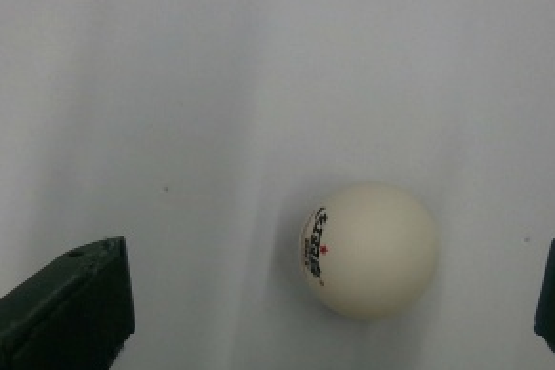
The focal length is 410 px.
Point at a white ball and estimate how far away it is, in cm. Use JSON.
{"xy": [369, 239], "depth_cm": 10.7}
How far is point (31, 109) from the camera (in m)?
0.16
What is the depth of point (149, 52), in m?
0.15
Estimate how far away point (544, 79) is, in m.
0.14
